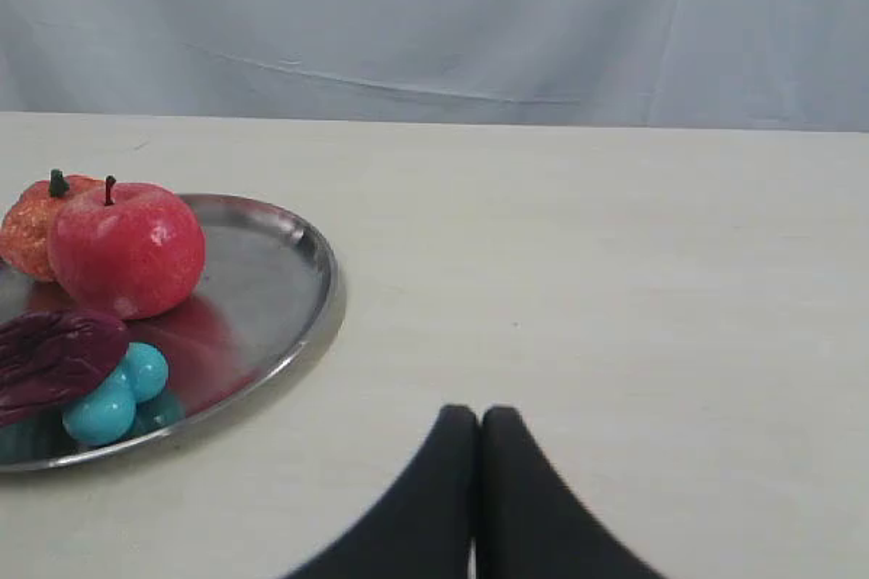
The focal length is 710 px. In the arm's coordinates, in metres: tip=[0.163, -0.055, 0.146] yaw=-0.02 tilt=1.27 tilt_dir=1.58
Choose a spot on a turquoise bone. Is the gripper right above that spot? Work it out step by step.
Turquoise bone: pixel (116, 396)
Spot straight below the gripper: below the image
Offset right in the image ≈ -0.177 m
Offset up in the image ≈ 0.166 m
Image right, in the arm's axes = (cos(yaw), sin(yaw)) = (cos(-0.02), sin(-0.02)) = (1.000, -0.020)
Image up, in the arm's axes = (-sin(yaw), cos(yaw)) = (0.020, 1.000)
Move = offset right × image right + offset up × image up = -0.177 × (1.000, -0.020) + 0.166 × (0.020, 1.000) = (-0.174, 0.170) m
Goal = tip + move = (0.163, -0.055) + (-0.174, 0.170) = (-0.011, 0.115) m
Length of the move = √((-0.174)² + 0.170²) = 0.243 m
Lined up (within 0.02 m)? 0.243 ≥ 0.02, so no
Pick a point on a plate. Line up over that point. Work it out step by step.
Plate: pixel (282, 272)
Spot straight below the gripper: below the image
Offset right in the image ≈ -0.131 m
Offset up in the image ≈ 0.300 m
Image right, in the arm's axes = (cos(yaw), sin(yaw)) = (cos(-0.02), sin(-0.02)) = (1.000, -0.020)
Image up, in the arm's axes = (-sin(yaw), cos(yaw)) = (0.020, 1.000)
Move = offset right × image right + offset up × image up = -0.131 × (1.000, -0.020) + 0.300 × (0.020, 1.000) = (-0.125, 0.303) m
Goal = tip + move = (0.163, -0.055) + (-0.125, 0.303) = (0.038, 0.248) m
Length of the move = √((-0.125)² + 0.303²) = 0.328 m
Lined up to begin with (within 0.02 m)? 0.328 ≥ 0.02, so no
